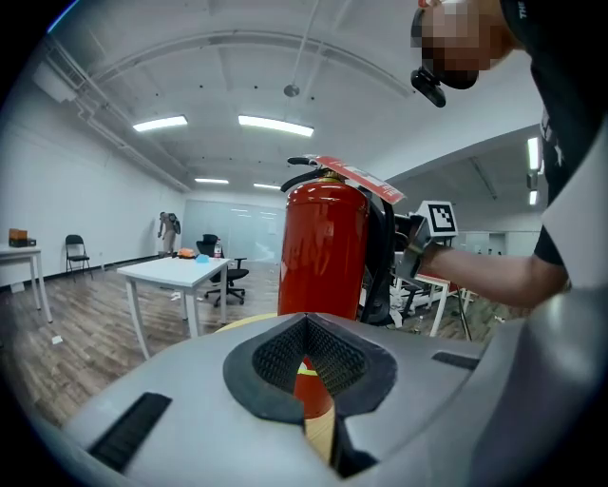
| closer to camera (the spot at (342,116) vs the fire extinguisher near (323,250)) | the fire extinguisher near (323,250) |
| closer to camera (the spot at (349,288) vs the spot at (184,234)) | the spot at (349,288) |
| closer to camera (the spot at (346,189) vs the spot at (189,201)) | the spot at (346,189) |
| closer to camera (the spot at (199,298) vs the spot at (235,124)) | the spot at (199,298) |
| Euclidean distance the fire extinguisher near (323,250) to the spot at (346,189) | 0.3 feet |
